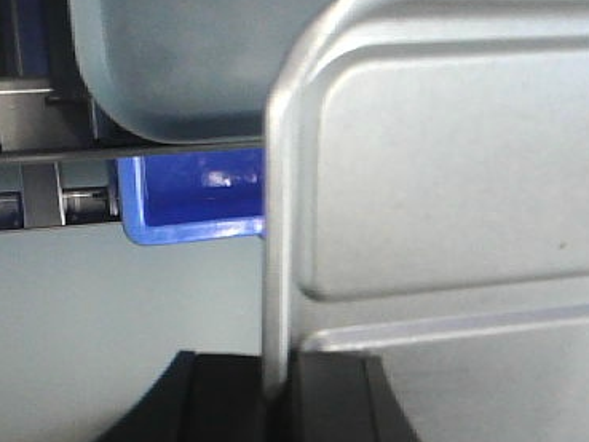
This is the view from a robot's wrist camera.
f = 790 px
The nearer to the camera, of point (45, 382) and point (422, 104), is point (422, 104).
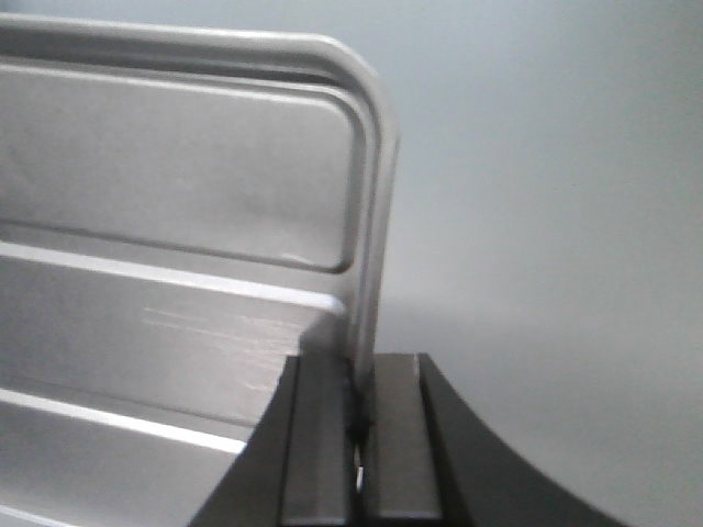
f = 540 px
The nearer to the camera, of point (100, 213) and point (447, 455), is point (447, 455).
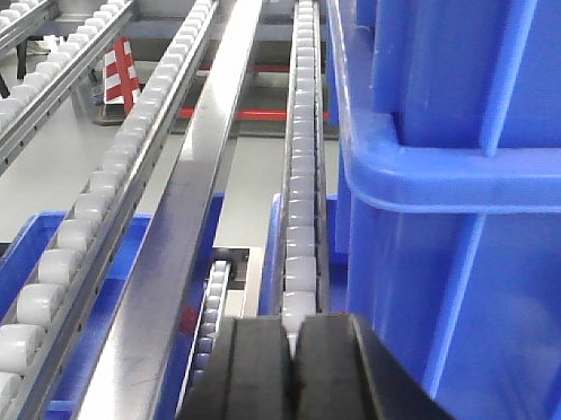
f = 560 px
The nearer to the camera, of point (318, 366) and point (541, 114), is point (318, 366).
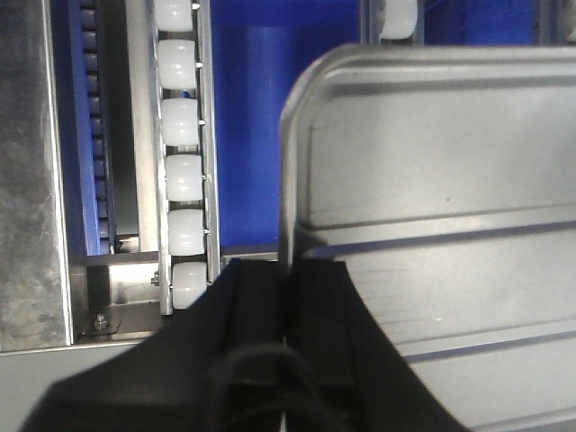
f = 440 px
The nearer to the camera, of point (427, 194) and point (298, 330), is point (298, 330).
